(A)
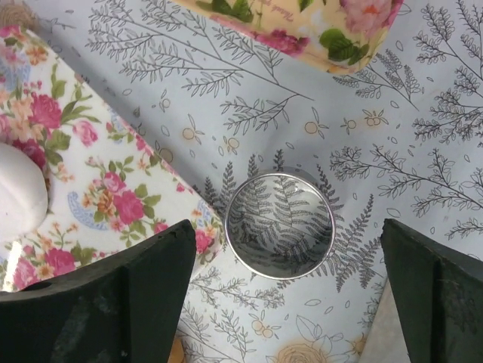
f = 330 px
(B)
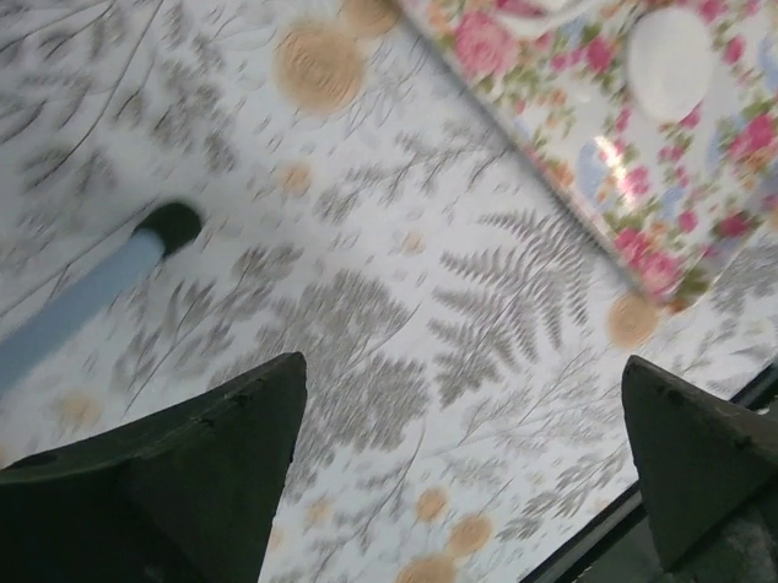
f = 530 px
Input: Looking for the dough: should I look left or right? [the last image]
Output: Right.
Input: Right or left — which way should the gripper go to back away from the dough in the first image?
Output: Right.
